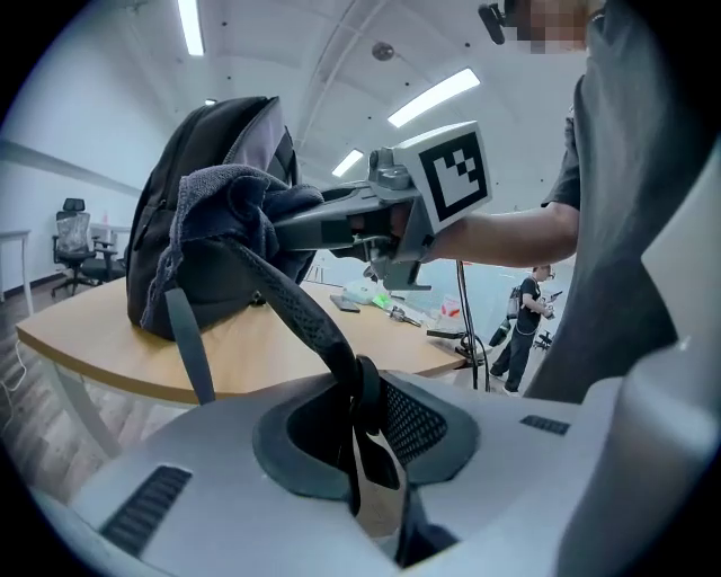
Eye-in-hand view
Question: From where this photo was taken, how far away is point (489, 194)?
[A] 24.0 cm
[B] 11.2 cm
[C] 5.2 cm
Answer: B

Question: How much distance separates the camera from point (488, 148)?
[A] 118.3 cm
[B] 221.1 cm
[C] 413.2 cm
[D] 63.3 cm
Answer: B

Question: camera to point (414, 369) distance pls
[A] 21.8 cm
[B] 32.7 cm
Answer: B

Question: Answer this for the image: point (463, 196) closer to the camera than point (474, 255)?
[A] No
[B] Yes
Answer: B

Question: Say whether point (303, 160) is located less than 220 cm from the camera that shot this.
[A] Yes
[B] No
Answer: B

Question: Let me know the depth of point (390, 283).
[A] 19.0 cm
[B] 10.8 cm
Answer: A

